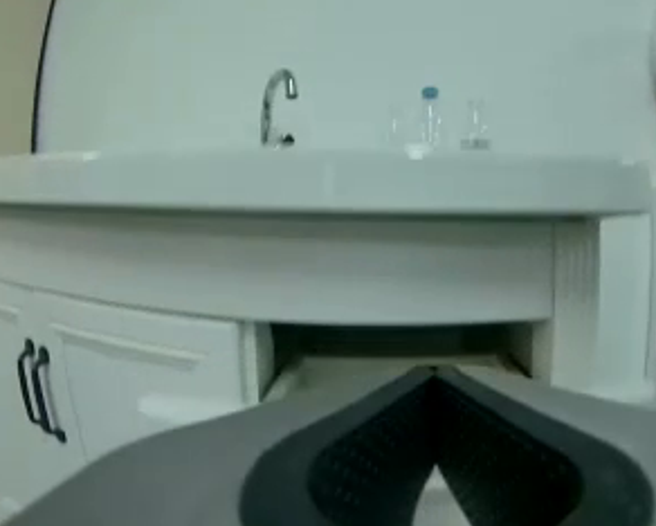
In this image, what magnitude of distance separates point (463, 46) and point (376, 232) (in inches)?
25.72

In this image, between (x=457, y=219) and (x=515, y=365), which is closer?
(x=457, y=219)

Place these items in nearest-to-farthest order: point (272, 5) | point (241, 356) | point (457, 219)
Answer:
point (457, 219), point (241, 356), point (272, 5)

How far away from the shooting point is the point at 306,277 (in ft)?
0.974

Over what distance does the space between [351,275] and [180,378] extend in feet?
0.656

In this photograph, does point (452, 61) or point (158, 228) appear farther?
point (452, 61)

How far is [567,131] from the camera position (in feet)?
1.995

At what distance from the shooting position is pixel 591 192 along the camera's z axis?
198 millimetres

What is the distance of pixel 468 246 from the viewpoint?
0.269 m

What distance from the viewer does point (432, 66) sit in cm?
66.4

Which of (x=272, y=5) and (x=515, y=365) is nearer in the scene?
(x=515, y=365)

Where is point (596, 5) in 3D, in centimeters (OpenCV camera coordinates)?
(66.6, -66.5, 53.0)

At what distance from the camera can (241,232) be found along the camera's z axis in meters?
0.300

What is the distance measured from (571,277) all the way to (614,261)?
580mm

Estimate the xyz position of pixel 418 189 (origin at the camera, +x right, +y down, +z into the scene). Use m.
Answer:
(0.063, -0.051, 0.228)

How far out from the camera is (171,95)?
81.8cm

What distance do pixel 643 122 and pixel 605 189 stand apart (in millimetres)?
719

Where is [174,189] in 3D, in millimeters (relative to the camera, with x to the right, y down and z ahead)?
(-125, -54, 271)

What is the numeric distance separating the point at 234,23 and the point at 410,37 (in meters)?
0.457

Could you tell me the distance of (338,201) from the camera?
9.52 inches

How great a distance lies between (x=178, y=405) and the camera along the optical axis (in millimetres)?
344

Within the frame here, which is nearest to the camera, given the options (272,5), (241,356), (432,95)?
(241,356)

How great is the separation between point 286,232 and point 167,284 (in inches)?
5.05
